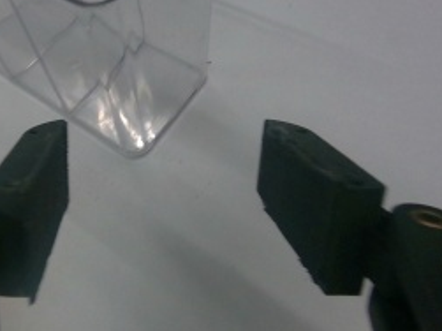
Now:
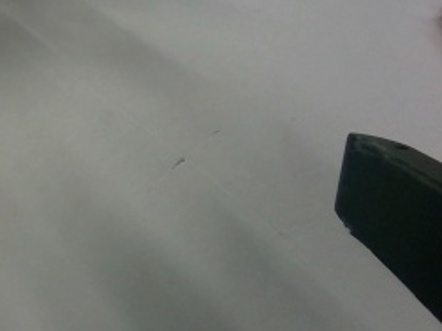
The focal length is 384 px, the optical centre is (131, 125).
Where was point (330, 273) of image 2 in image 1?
out of view
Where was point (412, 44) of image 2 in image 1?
out of view
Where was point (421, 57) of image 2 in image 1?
out of view
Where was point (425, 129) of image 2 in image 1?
out of view
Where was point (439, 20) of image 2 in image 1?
out of view
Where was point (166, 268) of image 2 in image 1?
out of view
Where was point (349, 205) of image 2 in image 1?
on the gripper
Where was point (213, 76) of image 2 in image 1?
out of view
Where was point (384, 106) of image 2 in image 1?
out of view
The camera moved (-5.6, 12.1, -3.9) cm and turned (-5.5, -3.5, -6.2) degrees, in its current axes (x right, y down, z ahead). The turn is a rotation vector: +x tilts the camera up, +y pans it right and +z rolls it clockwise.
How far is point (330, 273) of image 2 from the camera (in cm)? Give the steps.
Same point in image 1: out of view, so can't triangulate
Depth by eye ≈ 11.9 cm
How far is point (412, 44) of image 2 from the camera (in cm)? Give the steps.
Same point in image 1: out of view, so can't triangulate
Depth by eye ≈ 15.4 cm
